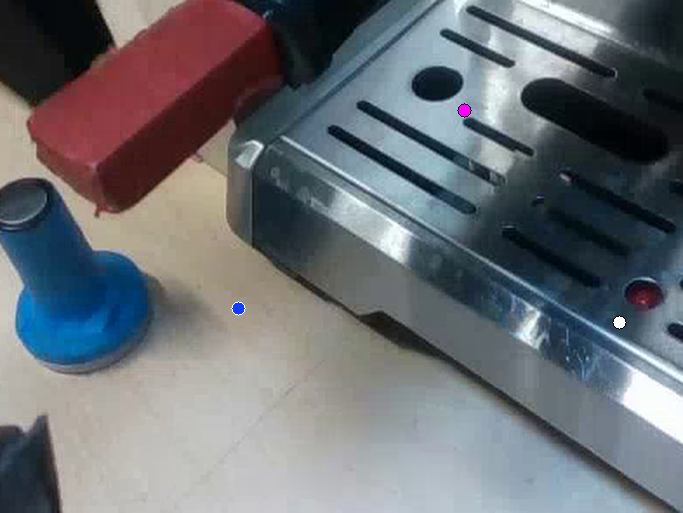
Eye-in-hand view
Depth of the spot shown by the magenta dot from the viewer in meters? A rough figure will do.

0.38 meters

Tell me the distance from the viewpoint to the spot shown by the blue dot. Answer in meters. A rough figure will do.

0.41 meters

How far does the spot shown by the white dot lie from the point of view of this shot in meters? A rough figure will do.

0.31 meters

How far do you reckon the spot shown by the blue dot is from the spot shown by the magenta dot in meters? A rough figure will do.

0.11 meters

